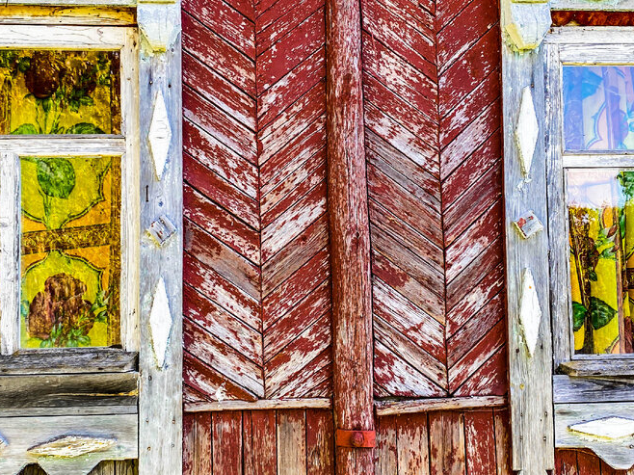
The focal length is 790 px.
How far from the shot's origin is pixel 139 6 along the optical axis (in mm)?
3053

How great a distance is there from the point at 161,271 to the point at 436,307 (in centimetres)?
112

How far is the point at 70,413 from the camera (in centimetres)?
306

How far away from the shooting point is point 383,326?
3.24 metres

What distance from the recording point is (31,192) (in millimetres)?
3234

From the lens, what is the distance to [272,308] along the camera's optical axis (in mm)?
3199

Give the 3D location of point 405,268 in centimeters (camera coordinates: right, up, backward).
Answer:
(36, -12, -326)

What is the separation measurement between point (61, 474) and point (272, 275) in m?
1.11

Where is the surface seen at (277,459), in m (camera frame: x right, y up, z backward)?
(-0.16, -0.88, -3.20)

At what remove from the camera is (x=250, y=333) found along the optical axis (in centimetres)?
319

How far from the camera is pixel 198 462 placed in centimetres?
317

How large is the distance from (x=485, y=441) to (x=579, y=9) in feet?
5.98

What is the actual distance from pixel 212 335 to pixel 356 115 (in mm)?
1059

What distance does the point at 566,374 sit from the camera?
3.25 meters

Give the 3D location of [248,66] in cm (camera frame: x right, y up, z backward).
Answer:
(-28, 70, -321)

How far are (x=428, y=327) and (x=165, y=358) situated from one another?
1.06m

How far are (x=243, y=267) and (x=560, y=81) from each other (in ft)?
5.00

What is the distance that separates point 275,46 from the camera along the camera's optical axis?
10.5ft
